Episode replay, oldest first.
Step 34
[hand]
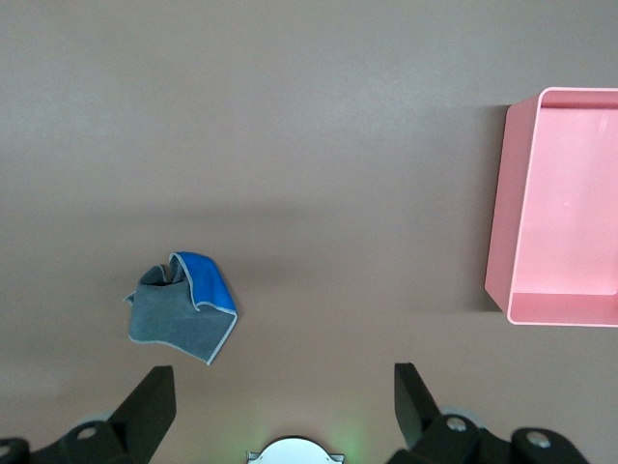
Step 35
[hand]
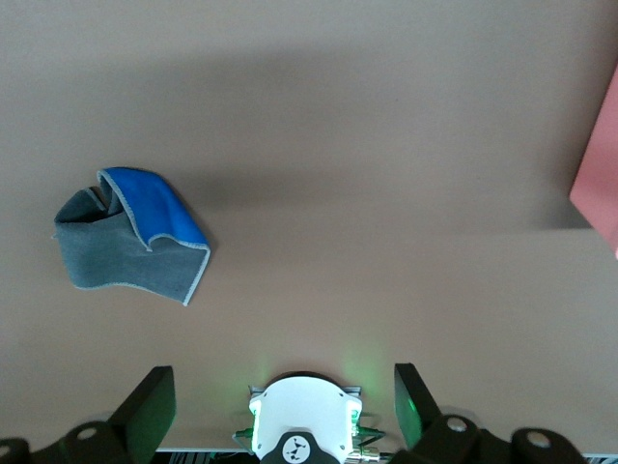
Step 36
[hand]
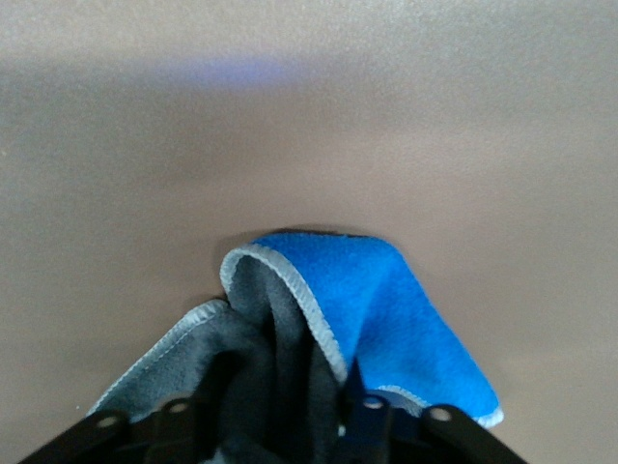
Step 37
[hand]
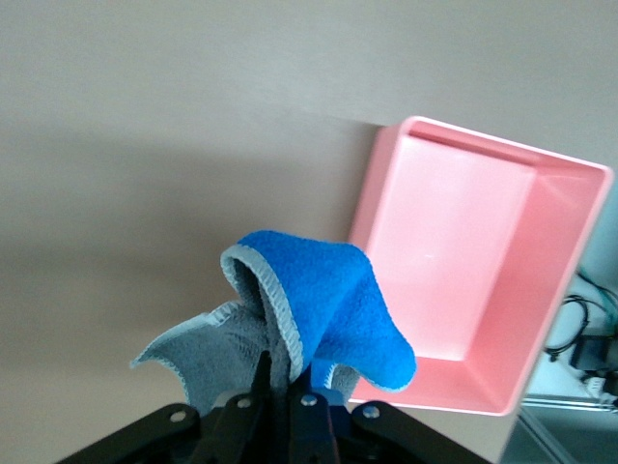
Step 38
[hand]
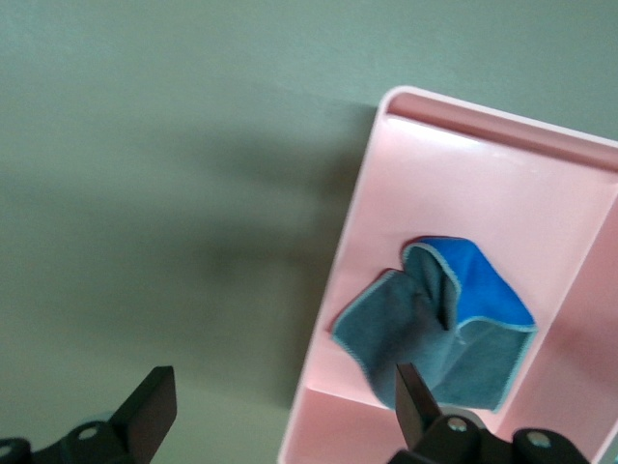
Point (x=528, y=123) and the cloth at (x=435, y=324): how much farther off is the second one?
7.7 cm
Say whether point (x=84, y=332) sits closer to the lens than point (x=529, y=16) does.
nope
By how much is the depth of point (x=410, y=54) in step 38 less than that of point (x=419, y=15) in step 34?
22.7 cm
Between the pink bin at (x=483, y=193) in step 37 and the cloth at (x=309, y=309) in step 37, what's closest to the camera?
the cloth
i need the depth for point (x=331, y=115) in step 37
43.6 cm
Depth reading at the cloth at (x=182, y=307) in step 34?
62.5 cm
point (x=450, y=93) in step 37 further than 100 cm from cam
nope
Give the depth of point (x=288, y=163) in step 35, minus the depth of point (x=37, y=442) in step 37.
-9.3 cm
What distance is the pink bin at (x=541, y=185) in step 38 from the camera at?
33.3 cm
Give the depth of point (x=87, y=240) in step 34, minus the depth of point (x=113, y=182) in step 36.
50.5 cm
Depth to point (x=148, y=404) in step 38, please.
12.4 cm
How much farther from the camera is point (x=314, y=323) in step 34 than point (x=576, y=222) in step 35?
21.9 cm
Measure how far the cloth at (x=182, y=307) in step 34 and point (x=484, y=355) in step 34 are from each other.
52.9 cm
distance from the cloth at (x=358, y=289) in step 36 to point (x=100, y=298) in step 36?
10.0 cm
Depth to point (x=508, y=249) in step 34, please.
53.7 cm
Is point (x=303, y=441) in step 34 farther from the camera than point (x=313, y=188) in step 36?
yep
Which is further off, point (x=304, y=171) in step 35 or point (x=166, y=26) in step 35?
point (x=304, y=171) in step 35
